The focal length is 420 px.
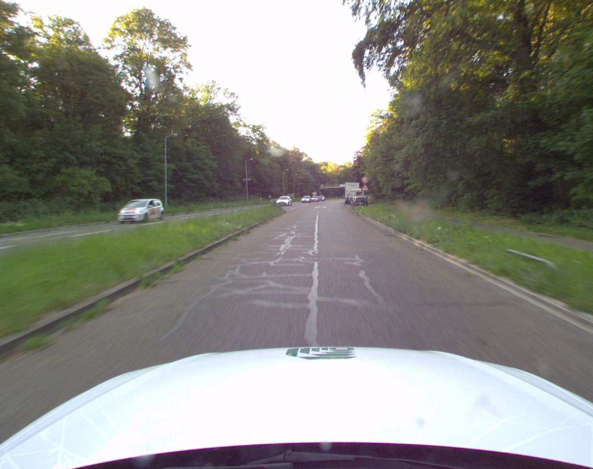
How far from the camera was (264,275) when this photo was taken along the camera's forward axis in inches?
328

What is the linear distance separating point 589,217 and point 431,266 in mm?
9432

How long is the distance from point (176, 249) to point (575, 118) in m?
12.8

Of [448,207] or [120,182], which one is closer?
[448,207]

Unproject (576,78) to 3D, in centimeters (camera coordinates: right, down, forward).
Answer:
(793, -435, 1106)

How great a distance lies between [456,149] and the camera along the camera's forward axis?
16772 millimetres

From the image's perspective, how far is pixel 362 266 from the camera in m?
9.05

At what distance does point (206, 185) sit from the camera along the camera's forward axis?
58517 millimetres

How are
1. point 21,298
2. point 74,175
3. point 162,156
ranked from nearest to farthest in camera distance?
point 21,298 → point 74,175 → point 162,156

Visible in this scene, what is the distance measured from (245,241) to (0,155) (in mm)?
24195

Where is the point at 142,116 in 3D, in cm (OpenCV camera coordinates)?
(-2058, -1568, 5522)

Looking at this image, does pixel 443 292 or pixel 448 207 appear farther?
pixel 448 207

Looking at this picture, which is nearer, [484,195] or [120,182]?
[484,195]

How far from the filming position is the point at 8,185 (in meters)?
28.3

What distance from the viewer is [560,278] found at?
19.0ft

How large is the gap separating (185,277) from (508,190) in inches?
635

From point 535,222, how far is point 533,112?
4432 mm

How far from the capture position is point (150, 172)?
1801 inches

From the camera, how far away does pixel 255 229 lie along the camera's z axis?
758 inches

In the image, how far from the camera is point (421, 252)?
1093 centimetres

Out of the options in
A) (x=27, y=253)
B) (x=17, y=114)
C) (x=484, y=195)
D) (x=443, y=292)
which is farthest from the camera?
(x=17, y=114)

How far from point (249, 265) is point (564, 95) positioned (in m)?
10.3

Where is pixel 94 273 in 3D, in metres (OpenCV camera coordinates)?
(-3.19, 0.58, 6.87)
